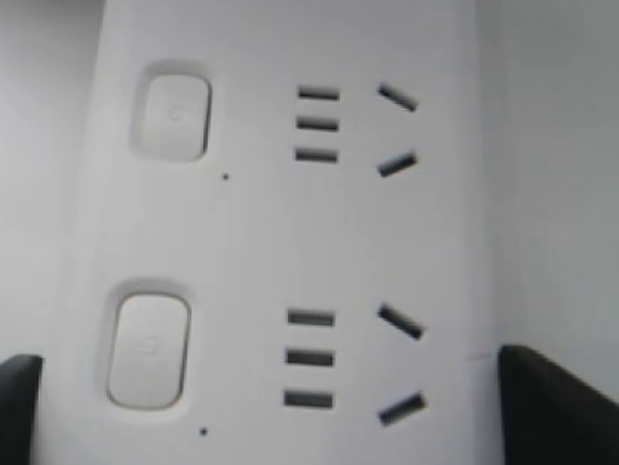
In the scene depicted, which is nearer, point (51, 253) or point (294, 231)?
point (294, 231)

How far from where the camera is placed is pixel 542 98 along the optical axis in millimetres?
178

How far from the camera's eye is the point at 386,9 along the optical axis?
13.4cm

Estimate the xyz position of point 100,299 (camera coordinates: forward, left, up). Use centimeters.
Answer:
(10.7, 3.1, -1.0)

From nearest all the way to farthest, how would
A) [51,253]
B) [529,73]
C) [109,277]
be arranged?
[109,277]
[51,253]
[529,73]

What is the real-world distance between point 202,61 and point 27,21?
71mm

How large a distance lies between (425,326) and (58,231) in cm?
8.4

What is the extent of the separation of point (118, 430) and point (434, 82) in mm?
78

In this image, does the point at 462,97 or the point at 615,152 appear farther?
the point at 615,152

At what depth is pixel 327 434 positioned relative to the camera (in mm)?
102

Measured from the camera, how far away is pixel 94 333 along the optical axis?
10.5cm

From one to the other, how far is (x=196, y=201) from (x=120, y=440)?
37 millimetres

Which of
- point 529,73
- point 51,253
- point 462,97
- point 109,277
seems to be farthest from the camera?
point 529,73

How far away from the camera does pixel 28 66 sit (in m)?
0.167

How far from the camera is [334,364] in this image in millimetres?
107

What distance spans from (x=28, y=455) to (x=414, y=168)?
0.074 meters

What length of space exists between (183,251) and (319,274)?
2.1 centimetres

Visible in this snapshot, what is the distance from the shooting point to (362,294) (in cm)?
11.1

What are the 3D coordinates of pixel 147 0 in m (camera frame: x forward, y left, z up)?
(0.128, 0.029, 0.041)

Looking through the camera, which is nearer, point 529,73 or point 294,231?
point 294,231

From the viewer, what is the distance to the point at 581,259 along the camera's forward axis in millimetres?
164

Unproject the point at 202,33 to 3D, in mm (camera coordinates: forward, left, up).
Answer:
(126, 19, 35)

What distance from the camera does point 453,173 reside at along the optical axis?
12.3cm
